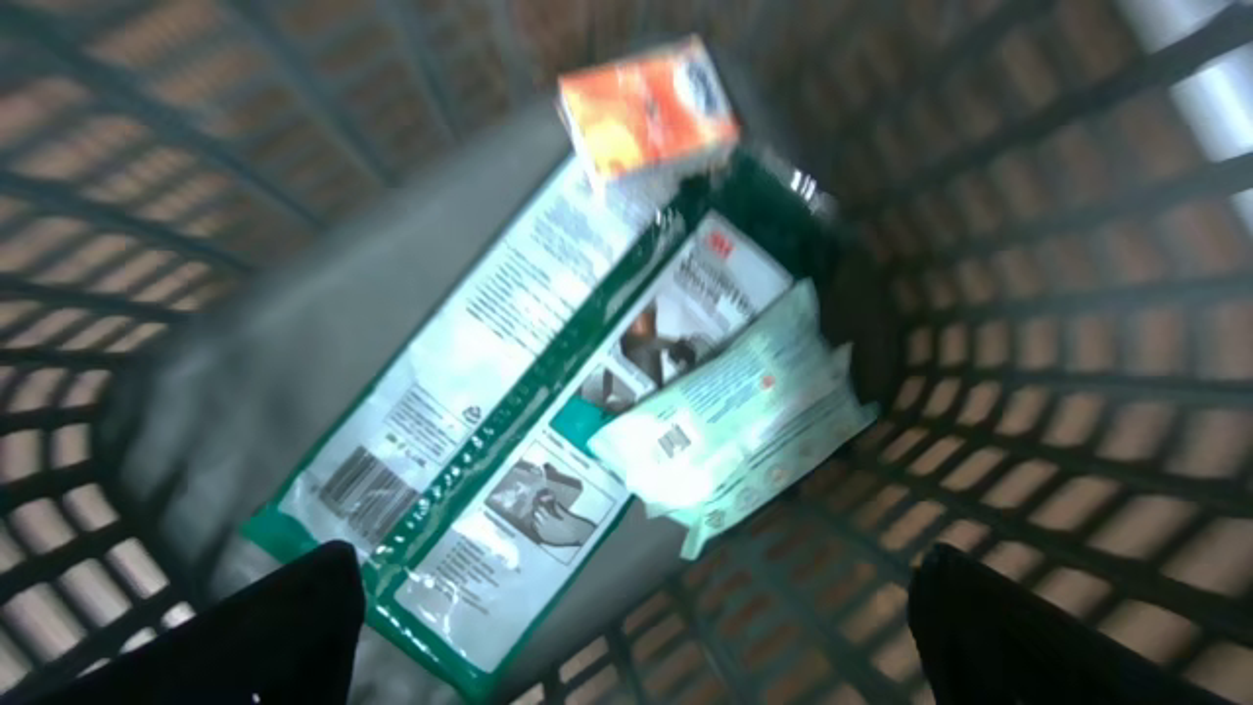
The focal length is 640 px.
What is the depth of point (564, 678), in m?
0.284
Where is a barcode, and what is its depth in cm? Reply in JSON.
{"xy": [367, 496], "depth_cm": 28.9}
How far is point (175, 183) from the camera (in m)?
0.206
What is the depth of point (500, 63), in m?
0.248
